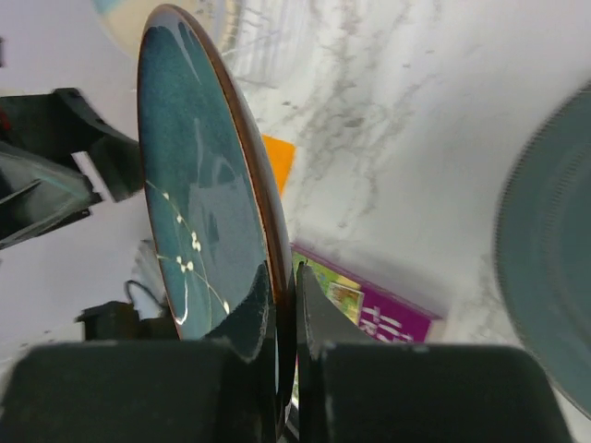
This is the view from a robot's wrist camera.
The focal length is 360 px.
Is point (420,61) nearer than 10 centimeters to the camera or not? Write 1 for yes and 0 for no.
0
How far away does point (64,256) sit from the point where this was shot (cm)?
73.0 centimeters
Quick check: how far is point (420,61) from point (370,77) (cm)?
5.4 centimeters
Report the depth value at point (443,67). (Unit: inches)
11.7 inches
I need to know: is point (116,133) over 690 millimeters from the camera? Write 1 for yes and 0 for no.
0
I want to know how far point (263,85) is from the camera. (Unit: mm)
506 millimeters
